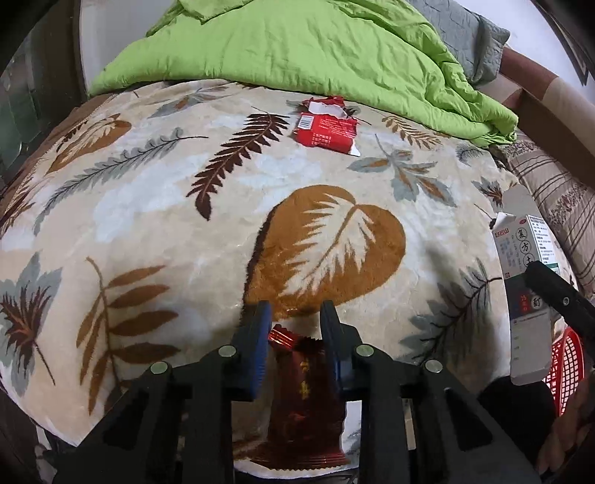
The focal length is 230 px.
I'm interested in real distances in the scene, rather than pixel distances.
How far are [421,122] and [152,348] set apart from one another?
25.10 inches

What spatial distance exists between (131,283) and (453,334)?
241 mm

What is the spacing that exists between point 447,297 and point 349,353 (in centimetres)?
13.5

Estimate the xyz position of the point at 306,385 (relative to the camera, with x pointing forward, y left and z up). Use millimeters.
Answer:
(93, -5, -64)

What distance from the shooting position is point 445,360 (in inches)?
5.15

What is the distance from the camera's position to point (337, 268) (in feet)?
0.528

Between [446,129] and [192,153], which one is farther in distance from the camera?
[446,129]

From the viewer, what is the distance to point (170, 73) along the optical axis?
0.343m

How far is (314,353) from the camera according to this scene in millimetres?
108

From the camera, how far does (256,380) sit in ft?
0.229

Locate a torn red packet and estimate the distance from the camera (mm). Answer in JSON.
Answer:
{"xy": [327, 129], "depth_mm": 289}

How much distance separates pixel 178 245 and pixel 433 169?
1.155 feet

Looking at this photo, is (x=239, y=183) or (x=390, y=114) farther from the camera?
(x=390, y=114)

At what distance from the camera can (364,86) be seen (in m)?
0.417

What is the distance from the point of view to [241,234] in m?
0.164

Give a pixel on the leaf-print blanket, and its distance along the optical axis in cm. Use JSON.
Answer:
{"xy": [149, 209], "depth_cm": 16.2}

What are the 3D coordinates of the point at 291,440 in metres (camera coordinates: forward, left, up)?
(0.076, 0.002, -0.087)

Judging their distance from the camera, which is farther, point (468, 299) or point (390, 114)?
point (390, 114)

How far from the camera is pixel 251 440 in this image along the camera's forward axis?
0.300 ft

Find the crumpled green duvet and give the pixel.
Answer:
[316,48]
